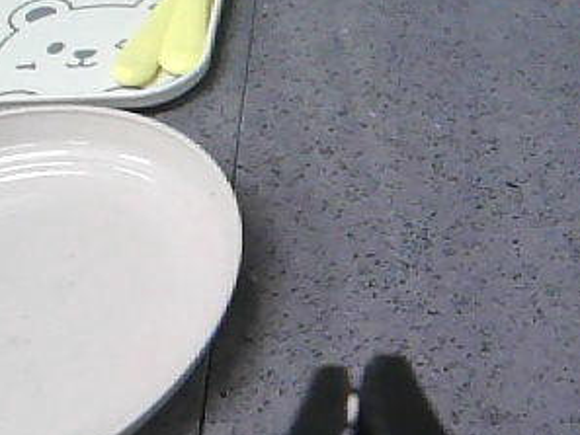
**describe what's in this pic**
A big round white dish and a white tray with a bear face and two yellow utensil handles sit on a speckled grey surface, with dark blurry gripper tips at the bottom edge.

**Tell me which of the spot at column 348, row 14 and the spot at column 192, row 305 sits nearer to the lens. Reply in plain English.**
The spot at column 192, row 305, it seems.

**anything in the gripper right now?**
Nothing, it looks empty

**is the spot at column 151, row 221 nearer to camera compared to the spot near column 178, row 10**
yes

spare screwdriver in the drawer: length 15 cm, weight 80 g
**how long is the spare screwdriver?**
The spare screwdriver is 15 cm long.

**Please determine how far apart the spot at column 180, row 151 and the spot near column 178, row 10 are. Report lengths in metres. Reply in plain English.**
Best guess: 0.133m.

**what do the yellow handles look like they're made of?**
They look like plastic.

